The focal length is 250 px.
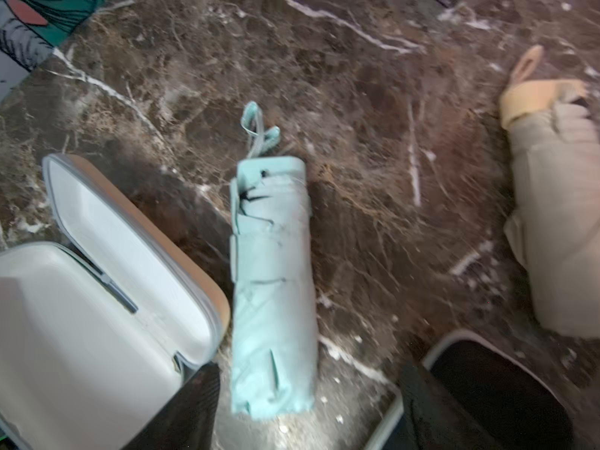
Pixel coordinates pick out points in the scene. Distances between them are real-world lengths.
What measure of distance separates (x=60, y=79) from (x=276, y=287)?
309 mm

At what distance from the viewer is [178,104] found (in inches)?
9.71

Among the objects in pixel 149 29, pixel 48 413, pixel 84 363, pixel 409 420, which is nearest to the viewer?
pixel 409 420

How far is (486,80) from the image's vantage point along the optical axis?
0.705ft

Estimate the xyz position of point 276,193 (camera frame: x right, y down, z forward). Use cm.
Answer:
(-1.6, -2.0, 17.6)

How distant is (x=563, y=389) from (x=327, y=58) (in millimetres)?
304

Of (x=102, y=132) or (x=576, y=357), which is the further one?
(x=102, y=132)

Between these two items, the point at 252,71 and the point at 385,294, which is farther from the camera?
the point at 252,71

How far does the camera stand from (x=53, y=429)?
155 mm

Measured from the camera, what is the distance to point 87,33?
275 millimetres

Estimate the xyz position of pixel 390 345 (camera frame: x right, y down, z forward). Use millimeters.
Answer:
(68, 84, 185)

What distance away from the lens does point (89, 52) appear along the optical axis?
271 mm

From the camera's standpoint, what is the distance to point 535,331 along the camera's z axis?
175mm

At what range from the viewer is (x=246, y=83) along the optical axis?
242mm

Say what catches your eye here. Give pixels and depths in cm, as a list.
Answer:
- tan umbrella (573,233): 14.9 cm
- mint umbrella (273,287): 16.2 cm

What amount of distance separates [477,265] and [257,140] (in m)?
0.198

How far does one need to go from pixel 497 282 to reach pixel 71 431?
0.304 m

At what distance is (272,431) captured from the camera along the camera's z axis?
18.4 centimetres
